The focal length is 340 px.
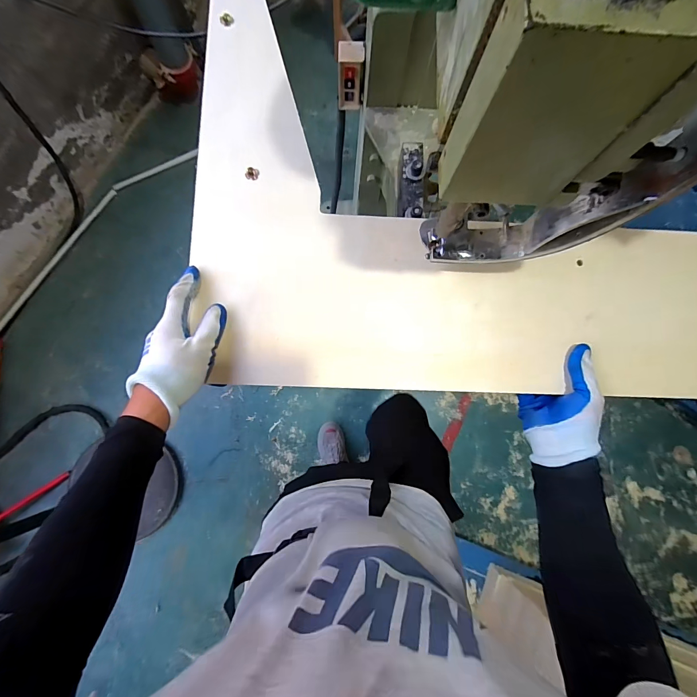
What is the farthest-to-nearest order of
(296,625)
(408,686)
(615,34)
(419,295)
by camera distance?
(419,295)
(296,625)
(408,686)
(615,34)

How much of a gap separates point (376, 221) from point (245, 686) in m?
0.438

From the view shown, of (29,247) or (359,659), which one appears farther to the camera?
(29,247)

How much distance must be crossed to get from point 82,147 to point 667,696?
2072mm

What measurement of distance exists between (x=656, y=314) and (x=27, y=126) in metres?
1.838

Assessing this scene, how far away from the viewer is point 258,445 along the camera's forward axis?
1370mm

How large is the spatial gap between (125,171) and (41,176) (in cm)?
35.3

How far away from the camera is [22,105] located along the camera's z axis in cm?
113.1

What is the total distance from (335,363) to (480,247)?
0.720 ft

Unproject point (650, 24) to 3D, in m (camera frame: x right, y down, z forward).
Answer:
(0.120, -0.129, 0.137)

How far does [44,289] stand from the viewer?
141.2cm

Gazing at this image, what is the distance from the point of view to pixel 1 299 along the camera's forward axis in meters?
1.389

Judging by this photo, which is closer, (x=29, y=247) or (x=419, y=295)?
(x=419, y=295)

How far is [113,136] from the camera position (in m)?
1.502

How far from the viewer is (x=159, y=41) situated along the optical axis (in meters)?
1.360

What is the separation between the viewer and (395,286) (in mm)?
436

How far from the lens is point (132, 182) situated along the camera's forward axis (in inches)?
56.99

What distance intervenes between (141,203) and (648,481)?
2365mm

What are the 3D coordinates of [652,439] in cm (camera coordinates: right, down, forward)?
(123.7, 37.2, 139.3)

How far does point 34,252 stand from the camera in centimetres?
140.9

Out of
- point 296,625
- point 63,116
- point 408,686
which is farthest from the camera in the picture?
point 63,116

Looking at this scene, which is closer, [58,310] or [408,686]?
[408,686]

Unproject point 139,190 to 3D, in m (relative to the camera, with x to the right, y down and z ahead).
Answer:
(-0.882, -0.667, 1.446)
